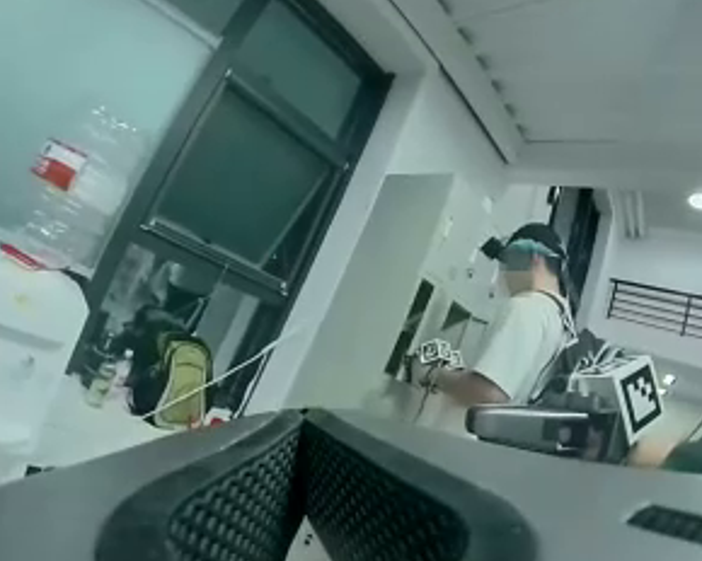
(1) Tell me how far into the scene the spot at (611, 255) sits, measured from the camera.
Solution: Approximately 5.96 m.
(2) Compute the norm of the vector from the spot at (611, 255) to the spot at (594, 272).
Solution: Approximately 0.60 m.
(3) I'd like the distance from the camera to the spot at (39, 90).
Solution: Approximately 0.96 m.
(4) What's the z-distance of the spot at (369, 344) from the camera?
Solution: Approximately 1.49 m.
